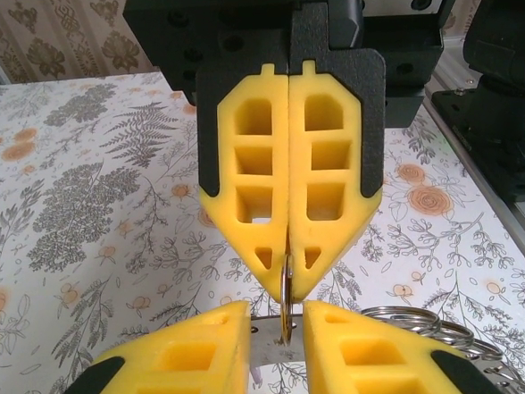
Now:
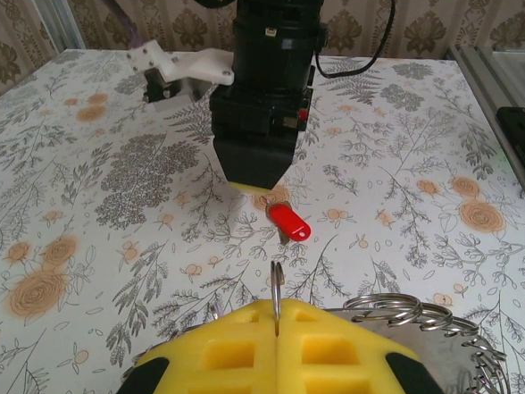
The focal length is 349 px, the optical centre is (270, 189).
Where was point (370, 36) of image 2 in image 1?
hidden
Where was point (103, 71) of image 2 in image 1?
[30, 105]
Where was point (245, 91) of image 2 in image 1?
moved
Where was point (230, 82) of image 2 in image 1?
moved
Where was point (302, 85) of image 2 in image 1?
moved
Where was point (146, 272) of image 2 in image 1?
[89, 313]
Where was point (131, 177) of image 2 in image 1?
[67, 213]
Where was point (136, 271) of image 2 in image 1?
[77, 315]
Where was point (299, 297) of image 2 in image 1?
[256, 312]
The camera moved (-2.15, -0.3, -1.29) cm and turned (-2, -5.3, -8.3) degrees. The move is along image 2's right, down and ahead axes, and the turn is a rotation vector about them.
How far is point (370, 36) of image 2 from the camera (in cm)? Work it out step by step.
Match in image 1: hidden, so can't triangulate
Depth by eye ≈ 61.2 cm
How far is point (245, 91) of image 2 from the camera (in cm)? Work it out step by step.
Match in image 1: it moved, so can't triangulate
Depth by eye ≈ 23.4 cm
